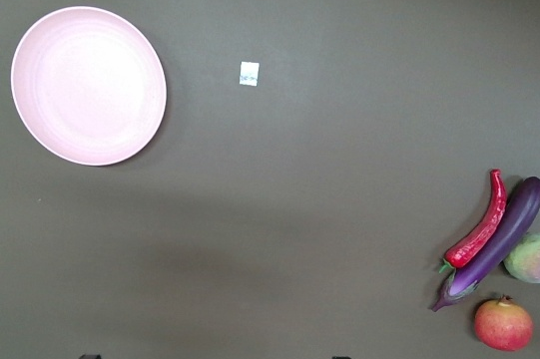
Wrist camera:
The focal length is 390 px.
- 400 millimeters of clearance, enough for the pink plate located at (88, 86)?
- Yes.
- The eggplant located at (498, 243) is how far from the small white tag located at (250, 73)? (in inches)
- Looks like 17.4 inches.
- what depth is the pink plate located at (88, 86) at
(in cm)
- 52.4 centimeters from the camera.
